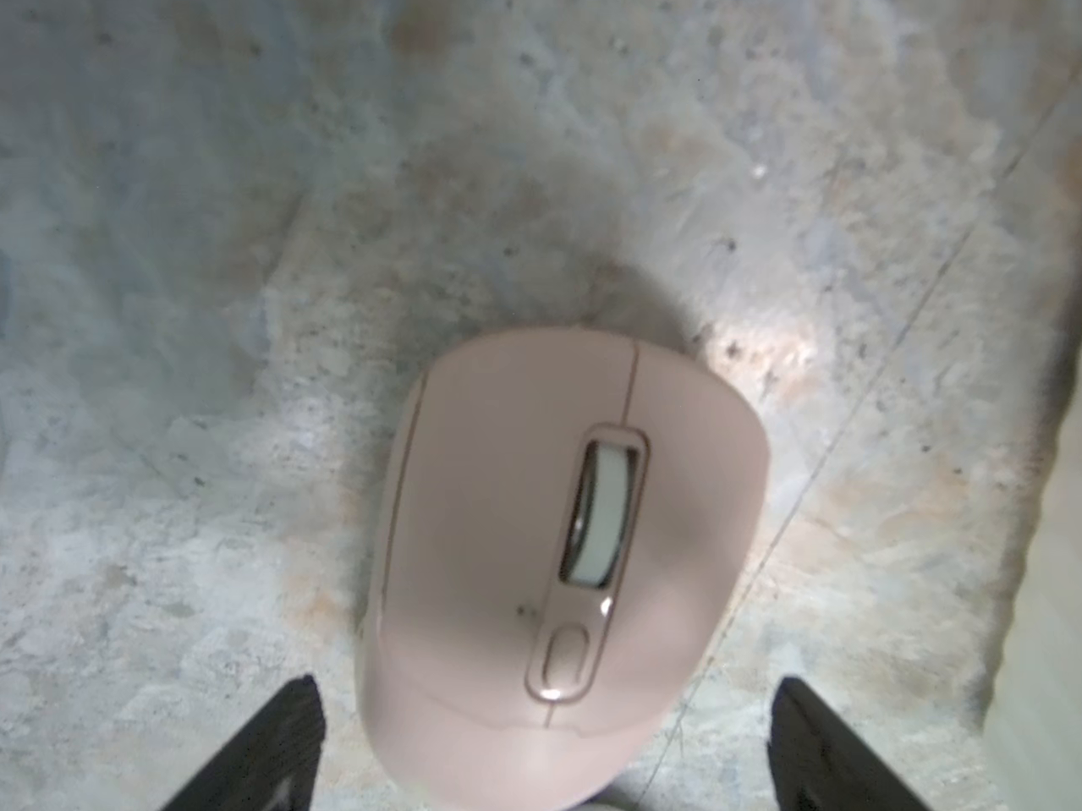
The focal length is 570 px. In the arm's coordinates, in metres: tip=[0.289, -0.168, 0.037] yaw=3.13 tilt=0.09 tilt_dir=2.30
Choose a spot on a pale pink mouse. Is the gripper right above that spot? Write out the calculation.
Pale pink mouse: pixel (558, 571)
Going straight down, the gripper lands at: (535, 557)
Error right in the picture ≈ 0.002 m
Error up in the picture ≈ 0.026 m (as if seen from straight overhead; perspective puts the point's pixel below the landing spot)
Picture right, in the arm's axes = (cos(yaw), sin(yaw)) = (cos(3.13), sin(3.13)) = (-1.000, 0.012)
Picture up, in the arm's axes = (-sin(yaw), cos(yaw)) = (-0.012, -1.000)
Move = error right × picture right + error up × picture up = 0.002 × (-1.000, 0.012) + 0.026 × (-0.012, -1.000) = (-0.002, -0.026) m
Target = tip + move = (0.289, -0.168) + (-0.002, -0.026) = (0.287, -0.194) m
Distance to move = √((-0.002)² + (-0.026)²) = 0.026 m
Lined up (within 0.02 m)? 0.026 ≥ 0.02, so no
